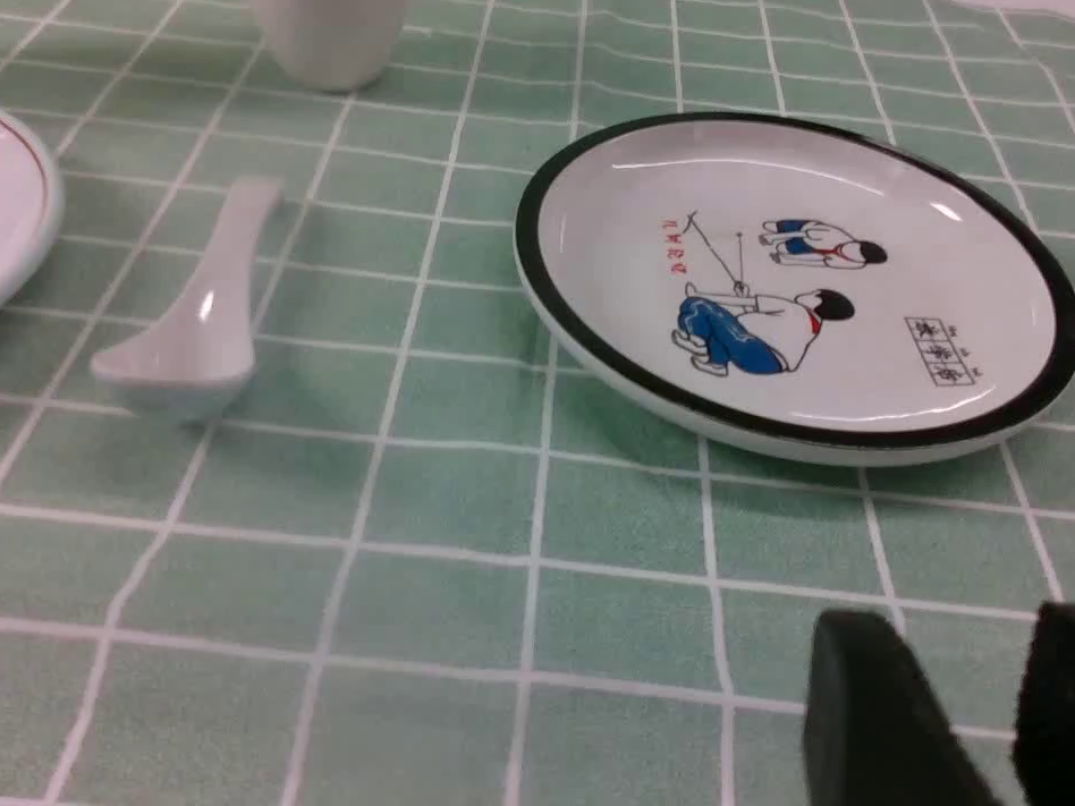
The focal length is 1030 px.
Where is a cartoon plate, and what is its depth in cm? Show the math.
Location: (536, 263)
Edges: (519, 206), (1072, 374)
Size in the image = sqrt((1072 - 519)^2 + (374 - 206)^2) = 578 px
Physical size ≈ 19.4 cm
Distance = focal length * physical size / size in the image = 1030 * 19.4 / 578 = 34.6 cm
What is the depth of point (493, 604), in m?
0.268
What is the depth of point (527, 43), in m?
0.516
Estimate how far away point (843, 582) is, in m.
0.289
